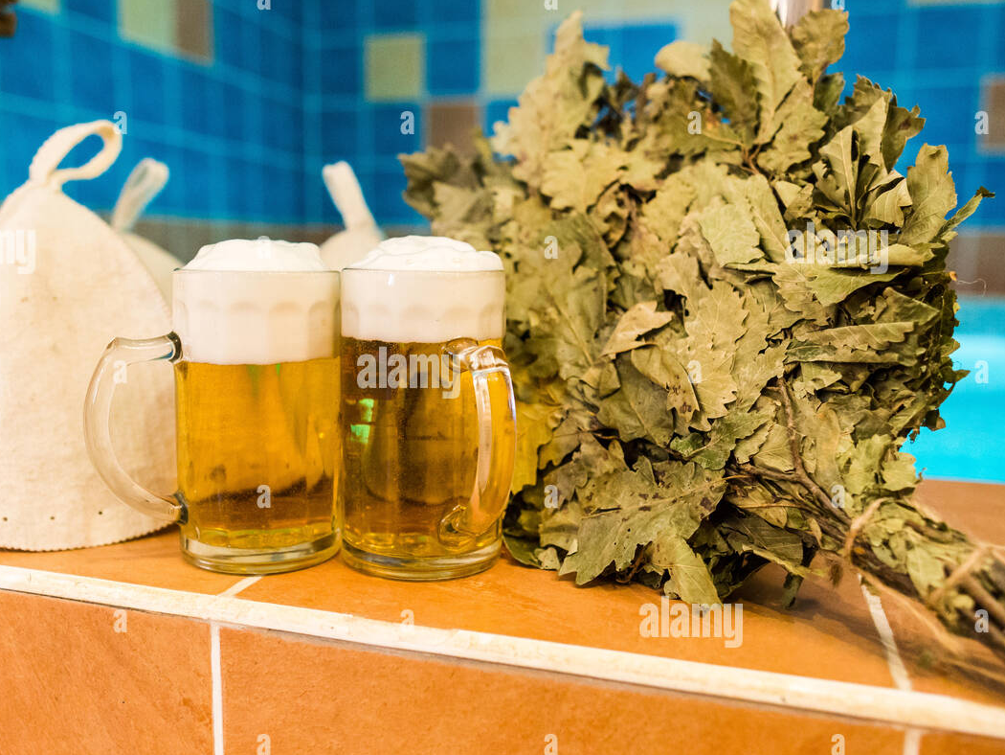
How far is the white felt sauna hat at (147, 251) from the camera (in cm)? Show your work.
Endpoints: (147, 157), (168, 304)
Physical size ≈ 12.8 cm
Size in pixels = √((168 - 147)² + (304 - 157)²) = 148 px
Focal length ≈ 870 px
Depth = focal length · physical size / size in pixels = 870 · 12.8 / 148 = 75.2 cm
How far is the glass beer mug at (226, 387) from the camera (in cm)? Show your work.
Endpoints: (224, 241), (224, 573)
Physical size ≈ 20.8 cm
Size in pixels = 573 - 241 = 332 px
Depth = focal length · physical size / size in pixels = 870 · 20.8 / 332 = 54.5 cm
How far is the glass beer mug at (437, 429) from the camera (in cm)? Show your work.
Endpoints: (428, 236), (426, 580)
Physical size ≈ 20.9 cm
Size in pixels = √((428 - 426)² + (580 - 236)²) = 344 px
Depth = focal length · physical size / size in pixels = 870 · 20.9 / 344 = 52.9 cm
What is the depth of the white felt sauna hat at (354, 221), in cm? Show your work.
Endpoints: (322, 168), (363, 257)
Physical size ≈ 8.9 cm
Size in pixels = √((363 - 322)² + (257 - 168)²) = 98 px
Depth = focal length · physical size / size in pixels = 870 · 8.9 / 98 = 79.0 cm
